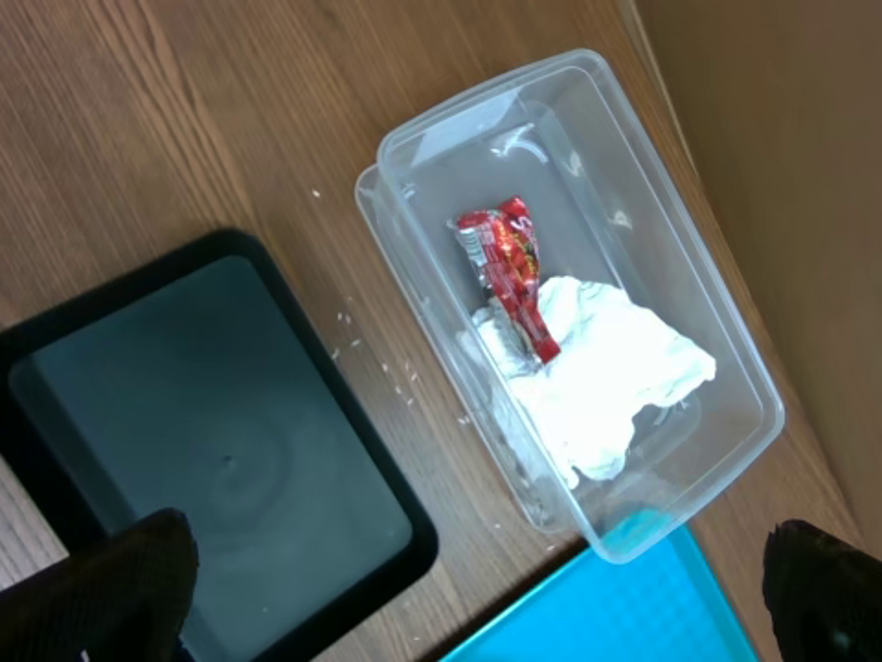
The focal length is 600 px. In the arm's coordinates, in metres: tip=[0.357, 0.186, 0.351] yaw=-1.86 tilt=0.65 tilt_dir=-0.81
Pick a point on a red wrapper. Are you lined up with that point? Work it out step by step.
Red wrapper: pixel (495, 230)
Where the gripper would land, going straight down: (303, 422)
Error right in the picture ≈ 0.137 m
Error up in the picture ≈ 0.149 m
Picture right, in the arm's axes = (cos(yaw), sin(yaw)) = (cos(-1.86), sin(-1.86)) = (-0.285, -0.958)
Picture up, in the arm's axes = (-sin(yaw), cos(yaw)) = (0.958, -0.285)
Move = error right · picture right + error up · picture up = 0.137 · (-0.285, -0.958) + 0.149 · (0.958, -0.285) = (0.104, -0.174) m
New position = tip + move = (0.357, 0.186) + (0.104, -0.174) = (0.461, 0.012) m
Length of the move = √(0.104² + (-0.174)²) = 0.203 m
Lined up (within 0.02 m)? 0.203 ≥ 0.02, so no
